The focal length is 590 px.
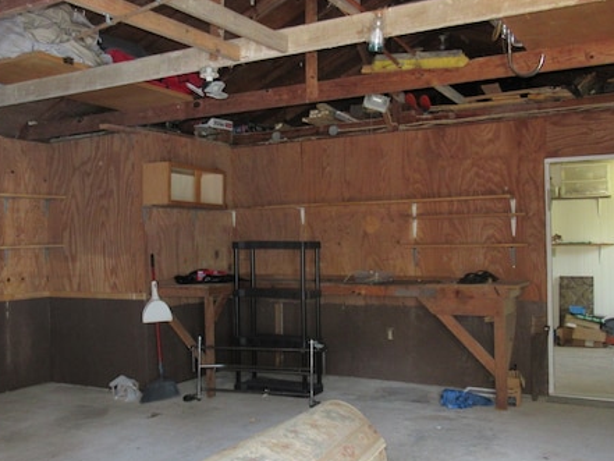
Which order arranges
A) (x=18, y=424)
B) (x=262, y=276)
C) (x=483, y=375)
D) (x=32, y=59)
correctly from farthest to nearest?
(x=262, y=276)
(x=483, y=375)
(x=18, y=424)
(x=32, y=59)

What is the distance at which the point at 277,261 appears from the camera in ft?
22.5

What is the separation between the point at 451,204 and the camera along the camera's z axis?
5876 millimetres

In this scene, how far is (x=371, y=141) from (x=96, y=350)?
141 inches

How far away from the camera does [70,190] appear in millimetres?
6171

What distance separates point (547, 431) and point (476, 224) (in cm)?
203

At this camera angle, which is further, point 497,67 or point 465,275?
point 465,275

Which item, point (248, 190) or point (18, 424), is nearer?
point (18, 424)

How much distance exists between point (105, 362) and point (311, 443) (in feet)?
12.7

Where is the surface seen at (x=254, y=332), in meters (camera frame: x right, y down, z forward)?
(-0.54, 1.03, 5.94)

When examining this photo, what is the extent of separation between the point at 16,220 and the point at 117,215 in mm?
1095

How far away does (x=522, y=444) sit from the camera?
13.6 ft

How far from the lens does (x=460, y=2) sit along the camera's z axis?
2.96m

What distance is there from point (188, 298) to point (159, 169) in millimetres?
1443

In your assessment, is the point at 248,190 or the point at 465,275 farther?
the point at 248,190

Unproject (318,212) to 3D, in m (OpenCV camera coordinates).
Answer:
(0.12, -0.20, 6.58)

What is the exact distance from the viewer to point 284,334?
249 inches

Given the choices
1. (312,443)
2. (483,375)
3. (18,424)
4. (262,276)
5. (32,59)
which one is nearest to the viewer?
(312,443)

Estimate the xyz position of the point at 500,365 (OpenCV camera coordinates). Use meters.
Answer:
(1.65, 1.15, 5.07)

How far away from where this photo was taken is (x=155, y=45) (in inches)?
206

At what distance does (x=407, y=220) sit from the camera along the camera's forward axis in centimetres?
609

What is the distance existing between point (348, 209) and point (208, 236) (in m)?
1.64

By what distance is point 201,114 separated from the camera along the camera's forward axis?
5.15 m
